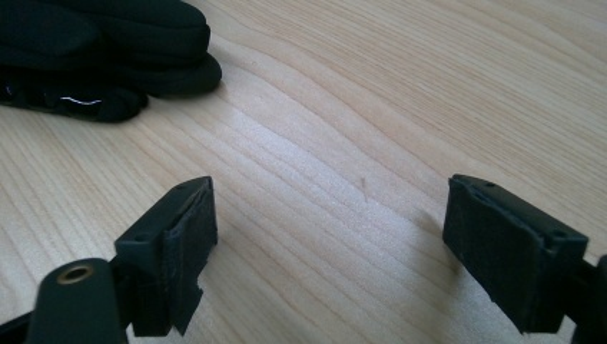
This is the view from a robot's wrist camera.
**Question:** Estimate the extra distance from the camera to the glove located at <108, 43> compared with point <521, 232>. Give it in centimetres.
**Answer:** 5.3

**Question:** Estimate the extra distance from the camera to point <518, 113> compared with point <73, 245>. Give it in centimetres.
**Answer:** 2.7

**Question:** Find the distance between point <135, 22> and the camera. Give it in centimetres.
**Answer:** 11.4

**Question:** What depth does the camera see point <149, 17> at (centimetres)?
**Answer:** 11.5

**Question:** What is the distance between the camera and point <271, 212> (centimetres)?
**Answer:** 10.7

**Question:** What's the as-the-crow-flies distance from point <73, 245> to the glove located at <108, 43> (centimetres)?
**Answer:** 7.4

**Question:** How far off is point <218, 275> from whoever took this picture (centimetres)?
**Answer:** 9.7

